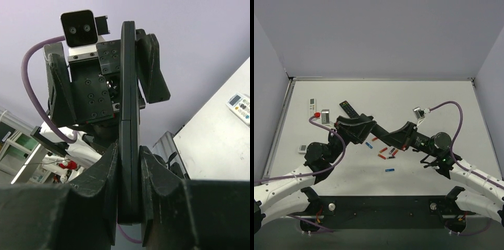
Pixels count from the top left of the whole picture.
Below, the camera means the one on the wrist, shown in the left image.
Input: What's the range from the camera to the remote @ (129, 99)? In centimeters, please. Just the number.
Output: 13.2
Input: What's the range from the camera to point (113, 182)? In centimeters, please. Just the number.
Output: 8.6
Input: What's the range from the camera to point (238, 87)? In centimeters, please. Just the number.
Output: 58.5
